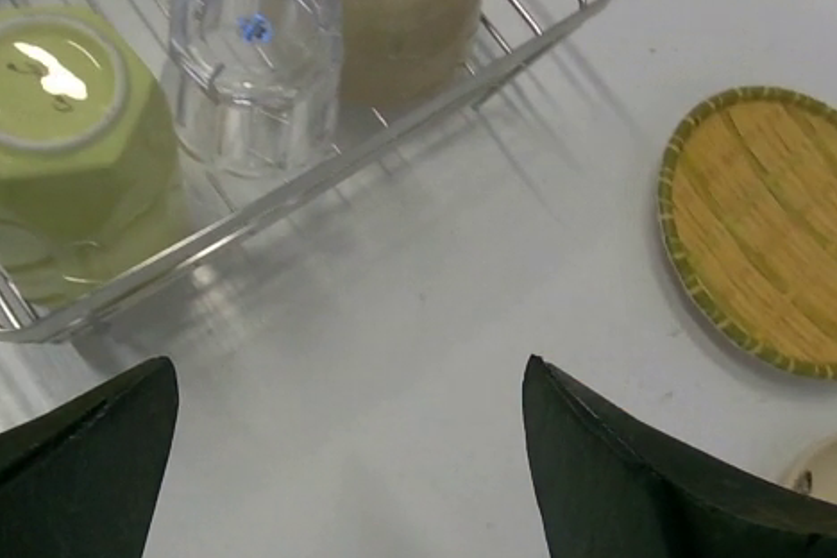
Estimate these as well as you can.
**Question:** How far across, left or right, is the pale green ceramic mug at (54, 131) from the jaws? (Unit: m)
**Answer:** Left by 0.088 m

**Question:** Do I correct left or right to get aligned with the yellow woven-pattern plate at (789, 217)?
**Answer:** Right

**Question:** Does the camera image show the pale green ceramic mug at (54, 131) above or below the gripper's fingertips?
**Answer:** Above

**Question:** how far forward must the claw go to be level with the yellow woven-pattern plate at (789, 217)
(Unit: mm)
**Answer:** Approx. 224 mm

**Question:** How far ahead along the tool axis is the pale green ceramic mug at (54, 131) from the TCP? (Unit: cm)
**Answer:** Approx. 8.5 cm

